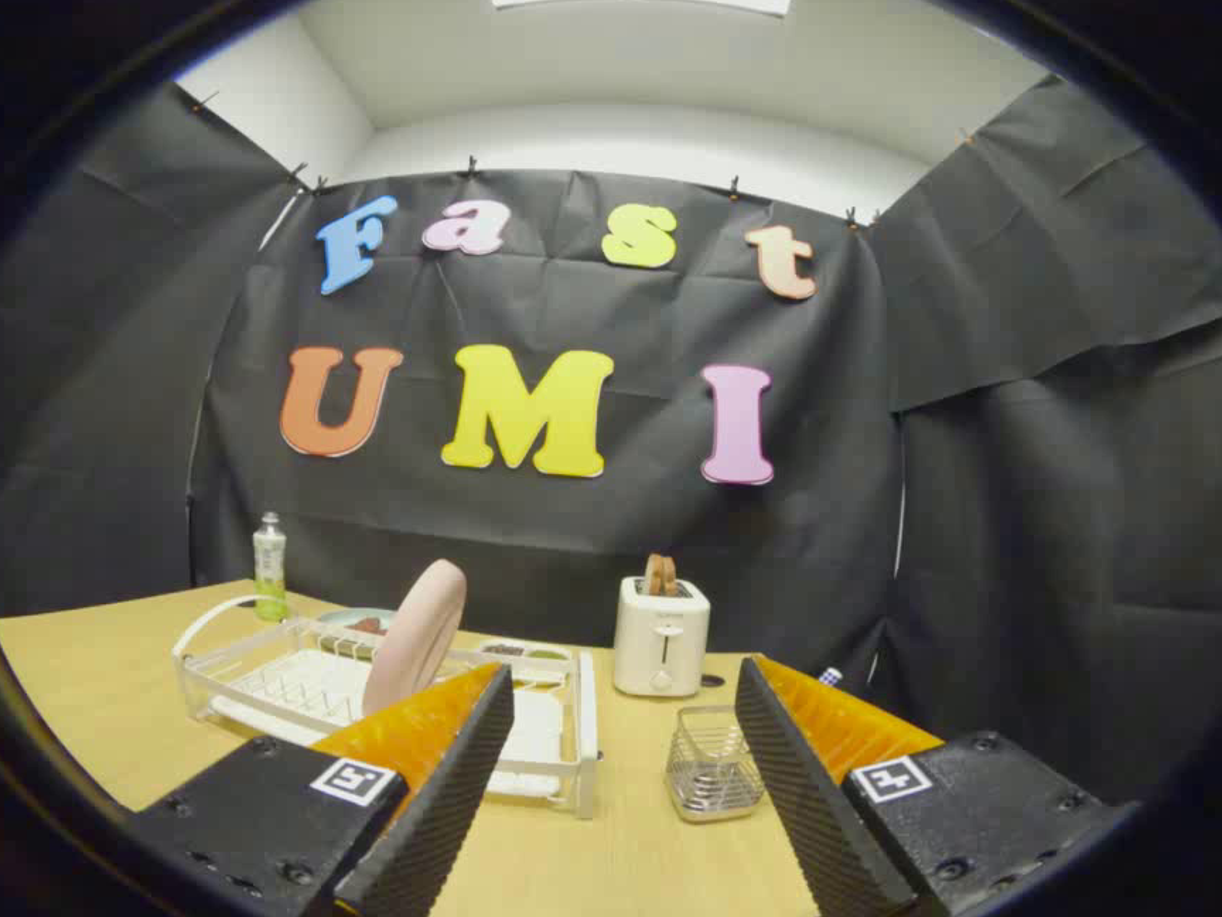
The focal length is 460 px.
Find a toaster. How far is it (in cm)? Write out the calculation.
Location: (662, 621)
Opposite edges: (616, 633), (705, 642)
Size in pixels = √((705 - 616)² + (642 - 633)²) = 89 px
Physical size ≈ 12.1 cm
Depth = focal length · physical size / size in pixels = 460 · 12.1 / 89 = 62.5 cm
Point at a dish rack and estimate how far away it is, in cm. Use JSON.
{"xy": [279, 681], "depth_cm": 39.2}
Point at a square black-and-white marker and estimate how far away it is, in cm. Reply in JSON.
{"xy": [894, 777], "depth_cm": 5.8}
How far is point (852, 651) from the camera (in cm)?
93.0
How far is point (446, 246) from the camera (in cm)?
93.3
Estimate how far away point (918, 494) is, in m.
0.891
